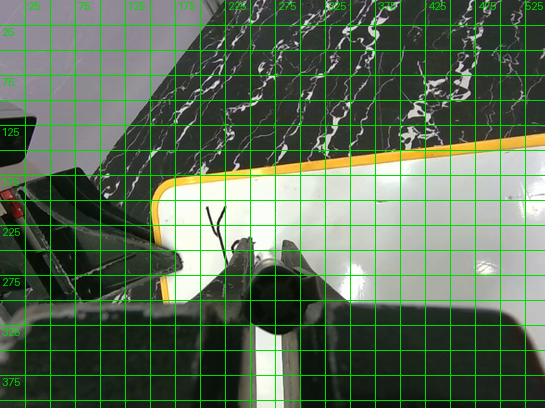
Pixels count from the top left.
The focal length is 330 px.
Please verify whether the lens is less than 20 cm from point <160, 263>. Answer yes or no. no
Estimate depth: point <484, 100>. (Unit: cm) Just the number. 37.6
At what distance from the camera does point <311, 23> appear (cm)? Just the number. 56.2
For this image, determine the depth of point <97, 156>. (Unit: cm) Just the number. 62.2
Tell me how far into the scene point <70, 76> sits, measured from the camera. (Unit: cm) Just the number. 55.4
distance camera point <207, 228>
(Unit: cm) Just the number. 24.3
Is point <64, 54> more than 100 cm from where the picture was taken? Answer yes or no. no
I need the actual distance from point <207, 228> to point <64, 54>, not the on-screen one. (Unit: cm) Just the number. 49.5
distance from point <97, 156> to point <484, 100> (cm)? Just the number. 62.4
